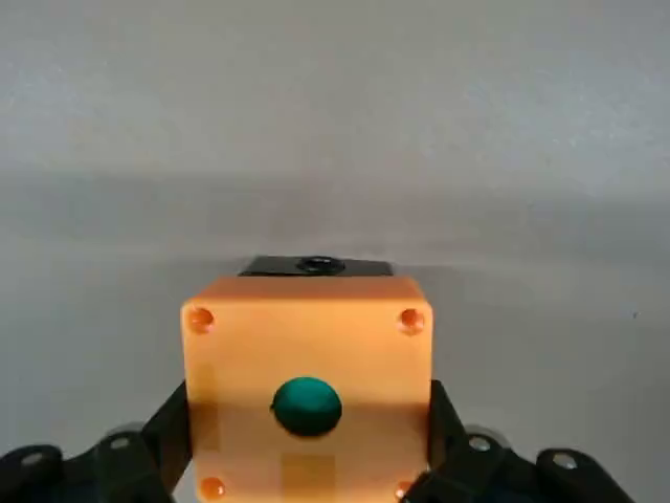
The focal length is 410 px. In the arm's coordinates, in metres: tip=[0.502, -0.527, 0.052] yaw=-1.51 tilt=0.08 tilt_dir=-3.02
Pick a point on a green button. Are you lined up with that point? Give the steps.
Green button: at (305, 406)
Spot straight below the gripper: (315, 389)
Gap right in the image ≈ -0.002 m
Gap up in the image ≈ 0.008 m, ignoring height (the point only appears below the landing spot because of the viewpoint)
Image right, in the arm's axes = (cos(yaw), sin(yaw)) = (cos(-1.51), sin(-1.51)) = (0.061, -0.998)
Image up, in the arm's axes = (-sin(yaw), cos(yaw)) = (0.998, 0.061)
Move = gap right × image right + gap up × image up = -0.002 × (0.061, -0.998) + 0.008 × (0.998, 0.061) = (0.008, 0.002) m
Goal = tip + move = (0.502, -0.527) + (0.008, 0.002) = (0.510, -0.525) m
Distance to move = √(0.008² + 0.002²) = 0.008 m
Lined up (within 0.02 m)? 0.008 < 0.02, so yes
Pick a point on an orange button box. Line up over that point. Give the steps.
Orange button box: at (307, 346)
Spot straight below the gripper: (315, 389)
Gap right in the image ≈ 0.000 m
Gap up in the image ≈ 0.029 m
Image right, in the arm's axes = (cos(yaw), sin(yaw)) = (cos(-1.51), sin(-1.51)) = (0.061, -0.998)
Image up, in the arm's axes = (-sin(yaw), cos(yaw)) = (0.998, 0.061)
Move = gap right × image right + gap up × image up = 0.000 × (0.061, -0.998) + 0.029 × (0.998, 0.061) = (0.029, 0.002) m
Goal = tip + move = (0.502, -0.527) + (0.029, 0.002) = (0.531, -0.525) m
Distance to move = √(0.029² + 0.002²) = 0.029 m
Lined up already (within 0.02 m)? 0.029 ≥ 0.02, so no
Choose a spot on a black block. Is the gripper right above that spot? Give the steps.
Black block: at (315, 266)
Spot straight below the gripper: (315, 389)
Gap right in the image ≈ -0.002 m
Gap up in the image ≈ 0.039 m
Image right, in the arm's axes = (cos(yaw), sin(yaw)) = (cos(-1.51), sin(-1.51)) = (0.061, -0.998)
Image up, in the arm's axes = (-sin(yaw), cos(yaw)) = (0.998, 0.061)
Move = gap right × image right + gap up × image up = -0.002 × (0.061, -0.998) + 0.039 × (0.998, 0.061) = (0.039, 0.004) m
Goal = tip + move = (0.502, -0.527) + (0.039, 0.004) = (0.541, -0.523) m
Distance to move = √(0.039² + 0.004²) = 0.039 m
Lined up (within 0.02 m)? 0.039 ≥ 0.02, so no
